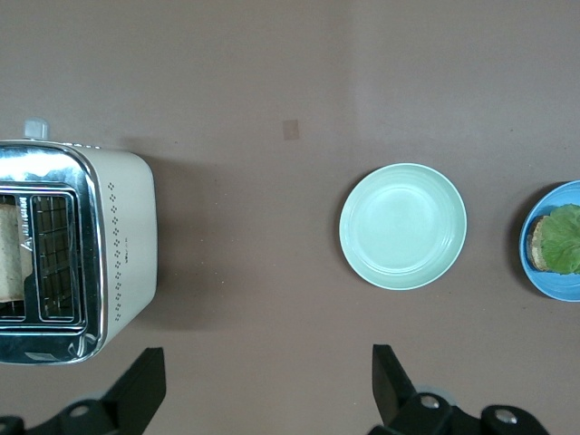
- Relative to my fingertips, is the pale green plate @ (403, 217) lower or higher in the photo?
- higher
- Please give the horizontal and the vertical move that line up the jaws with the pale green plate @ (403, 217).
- 18.5 cm right; 3.3 cm up
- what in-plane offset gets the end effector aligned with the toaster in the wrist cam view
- 21.6 cm left; 4.4 cm up
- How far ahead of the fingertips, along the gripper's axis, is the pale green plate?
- 39.7 cm
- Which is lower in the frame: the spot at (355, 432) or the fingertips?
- the spot at (355, 432)
